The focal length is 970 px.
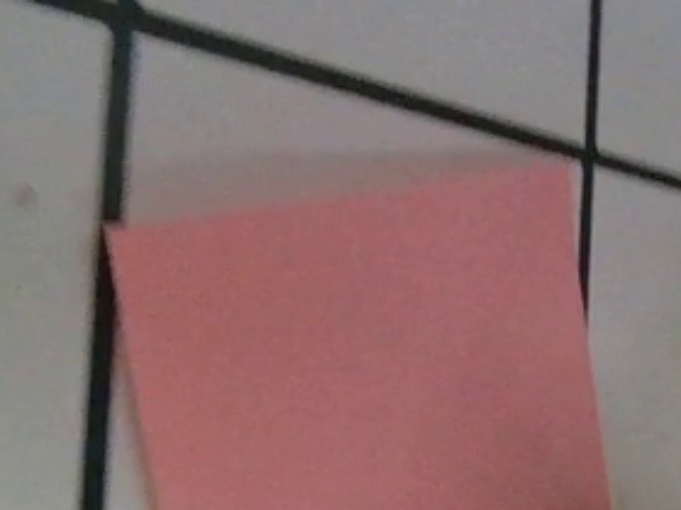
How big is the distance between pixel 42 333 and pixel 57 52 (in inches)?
1.51

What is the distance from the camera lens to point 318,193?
16.2 centimetres

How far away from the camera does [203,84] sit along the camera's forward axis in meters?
0.152

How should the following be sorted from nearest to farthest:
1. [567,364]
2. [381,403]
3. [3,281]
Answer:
[3,281] → [381,403] → [567,364]

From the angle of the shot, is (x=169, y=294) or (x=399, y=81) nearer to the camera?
(x=169, y=294)

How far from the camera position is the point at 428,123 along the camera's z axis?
17.7cm

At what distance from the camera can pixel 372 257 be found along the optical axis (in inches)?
6.58

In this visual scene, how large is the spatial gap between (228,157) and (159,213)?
15 mm

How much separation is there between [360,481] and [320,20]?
7.7 centimetres

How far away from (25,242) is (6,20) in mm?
29

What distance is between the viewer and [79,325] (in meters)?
0.138

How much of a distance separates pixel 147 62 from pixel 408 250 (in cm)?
5.4

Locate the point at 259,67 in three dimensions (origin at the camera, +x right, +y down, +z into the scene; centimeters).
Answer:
(-1.2, -2.9, 15.8)

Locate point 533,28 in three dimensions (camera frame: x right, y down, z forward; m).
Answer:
(0.038, -0.045, 0.194)

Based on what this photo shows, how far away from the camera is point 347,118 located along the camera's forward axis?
167 mm

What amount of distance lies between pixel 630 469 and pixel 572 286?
43 mm

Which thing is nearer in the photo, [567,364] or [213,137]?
[213,137]

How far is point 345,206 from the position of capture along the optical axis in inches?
6.49

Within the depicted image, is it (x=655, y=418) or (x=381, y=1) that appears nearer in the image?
(x=381, y=1)

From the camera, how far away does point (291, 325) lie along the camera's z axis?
0.157 m

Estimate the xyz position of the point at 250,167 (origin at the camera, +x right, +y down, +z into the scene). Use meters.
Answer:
(-0.014, -0.013, 0.155)

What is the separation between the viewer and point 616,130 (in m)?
0.206

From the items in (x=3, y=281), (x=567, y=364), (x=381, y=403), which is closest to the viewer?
(x=3, y=281)
